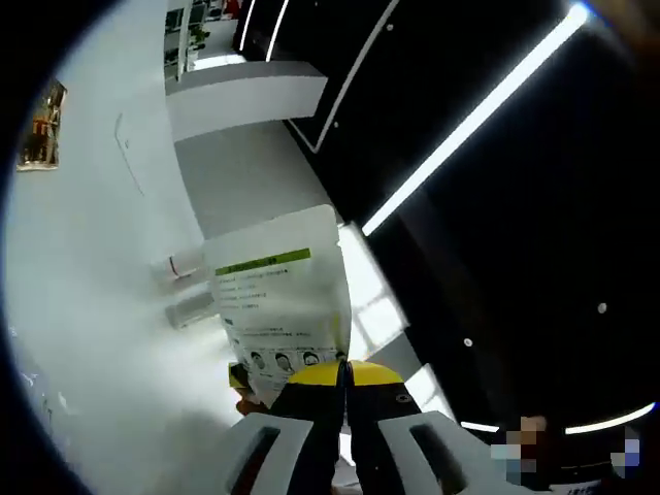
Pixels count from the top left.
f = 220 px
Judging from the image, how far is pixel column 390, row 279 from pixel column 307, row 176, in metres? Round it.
About 1.90 m.
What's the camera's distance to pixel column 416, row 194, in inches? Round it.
The camera is 86 in from pixel column 416, row 194.
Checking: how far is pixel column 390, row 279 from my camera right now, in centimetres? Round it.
It's roughly 305 cm from the lens.
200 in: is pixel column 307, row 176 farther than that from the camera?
No.
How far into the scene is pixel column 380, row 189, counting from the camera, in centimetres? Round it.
Approximately 257 cm.
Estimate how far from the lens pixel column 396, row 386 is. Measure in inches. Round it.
Close to 3 in.
